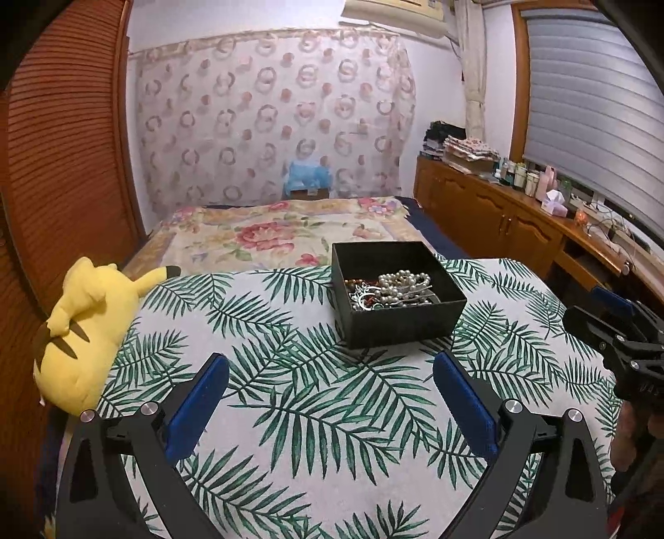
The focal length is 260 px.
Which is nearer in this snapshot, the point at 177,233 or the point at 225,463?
the point at 225,463

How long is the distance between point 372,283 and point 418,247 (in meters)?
0.085

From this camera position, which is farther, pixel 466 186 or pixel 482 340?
pixel 466 186

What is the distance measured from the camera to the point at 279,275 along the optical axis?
362 mm

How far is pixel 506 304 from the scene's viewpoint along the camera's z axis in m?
0.322

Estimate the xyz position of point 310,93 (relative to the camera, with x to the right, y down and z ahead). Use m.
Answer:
(-0.169, -1.471, 1.586)

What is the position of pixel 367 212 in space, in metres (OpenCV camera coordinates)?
(0.196, -0.378, 1.347)

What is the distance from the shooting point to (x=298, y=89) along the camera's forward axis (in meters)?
1.547

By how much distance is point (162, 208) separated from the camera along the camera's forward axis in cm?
181.0

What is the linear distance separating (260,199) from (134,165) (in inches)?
48.27

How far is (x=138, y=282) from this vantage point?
53.9 centimetres

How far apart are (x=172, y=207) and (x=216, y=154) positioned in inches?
23.71

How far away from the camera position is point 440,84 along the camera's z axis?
161.2 centimetres

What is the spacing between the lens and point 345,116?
1.739 metres

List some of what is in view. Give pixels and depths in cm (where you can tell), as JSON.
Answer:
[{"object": "black open box", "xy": [399, 328], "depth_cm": 24.9}, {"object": "yellow plush toy", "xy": [83, 332]}, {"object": "white pearl strand", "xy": [405, 284]}, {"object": "palm-leaf cloth", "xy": [291, 415], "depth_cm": 20.0}, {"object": "floral cover", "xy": [282, 232], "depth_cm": 112.6}]

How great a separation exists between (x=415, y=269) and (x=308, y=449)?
0.895ft

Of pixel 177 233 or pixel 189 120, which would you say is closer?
pixel 177 233

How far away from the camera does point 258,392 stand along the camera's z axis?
0.216 meters
